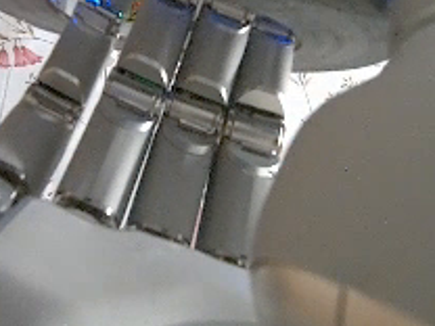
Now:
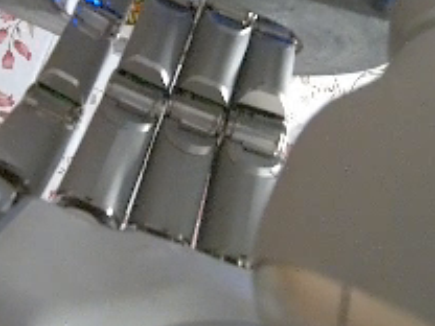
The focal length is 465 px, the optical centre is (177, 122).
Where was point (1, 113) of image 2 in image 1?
out of view
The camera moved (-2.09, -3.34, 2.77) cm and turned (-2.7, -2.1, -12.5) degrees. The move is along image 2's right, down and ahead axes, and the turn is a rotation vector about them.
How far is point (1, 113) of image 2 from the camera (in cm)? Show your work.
In image 1: out of view, so can't triangulate
Estimated depth ~ 54.3 cm
